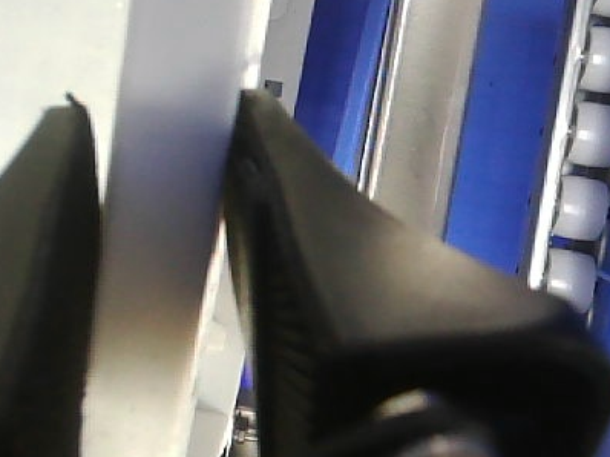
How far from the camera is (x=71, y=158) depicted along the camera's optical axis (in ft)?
0.323

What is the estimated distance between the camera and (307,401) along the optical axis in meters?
0.063

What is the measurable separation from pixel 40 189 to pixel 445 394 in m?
0.055

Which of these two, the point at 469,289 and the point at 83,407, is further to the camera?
the point at 83,407

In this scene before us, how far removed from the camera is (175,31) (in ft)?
0.343

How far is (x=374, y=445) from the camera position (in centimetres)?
5.7

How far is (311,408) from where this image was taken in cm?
6.1

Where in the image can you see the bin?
(511,109)

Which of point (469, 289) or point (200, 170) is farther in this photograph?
point (200, 170)

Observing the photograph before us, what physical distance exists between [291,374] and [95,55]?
0.732 feet

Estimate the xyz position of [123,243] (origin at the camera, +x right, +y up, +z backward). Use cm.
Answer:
(-2.5, -0.2, -10.8)

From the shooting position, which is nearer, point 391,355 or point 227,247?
point 391,355

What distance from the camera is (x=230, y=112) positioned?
0.113m

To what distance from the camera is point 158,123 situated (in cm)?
10.8

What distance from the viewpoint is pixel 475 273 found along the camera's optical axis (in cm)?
7.1

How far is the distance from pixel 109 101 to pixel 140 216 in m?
0.174

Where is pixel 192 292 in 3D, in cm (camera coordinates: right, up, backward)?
(-1.7, -0.9, -11.4)
